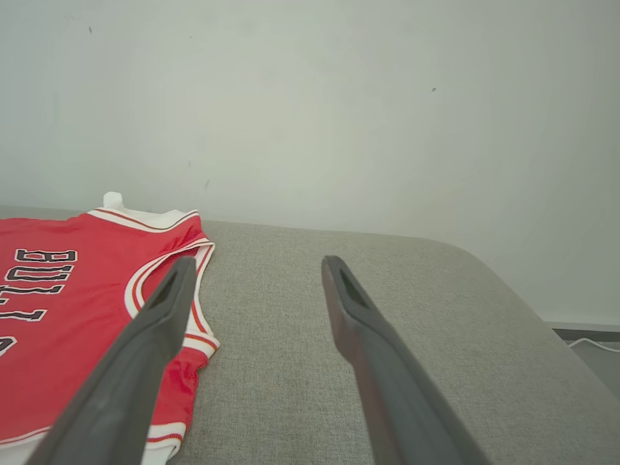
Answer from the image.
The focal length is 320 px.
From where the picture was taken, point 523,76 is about 22 inches away.
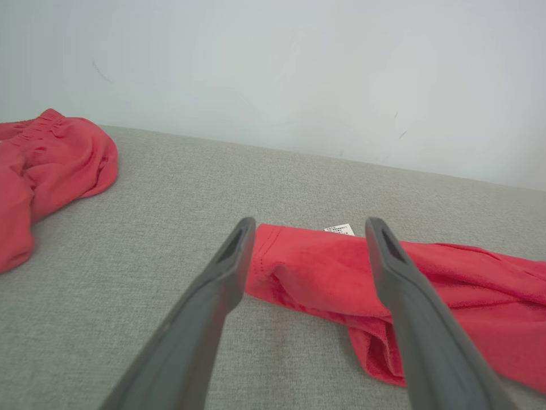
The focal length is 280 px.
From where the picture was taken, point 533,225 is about 13 inches away.
